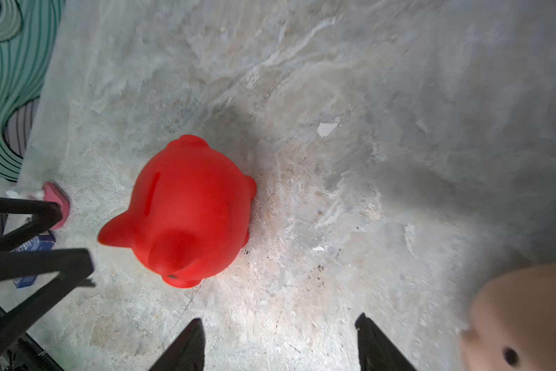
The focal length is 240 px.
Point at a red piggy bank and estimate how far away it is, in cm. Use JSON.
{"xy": [181, 226], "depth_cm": 17.5}
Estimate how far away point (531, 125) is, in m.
0.19
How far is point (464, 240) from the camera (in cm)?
19.4
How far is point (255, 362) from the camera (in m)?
0.24
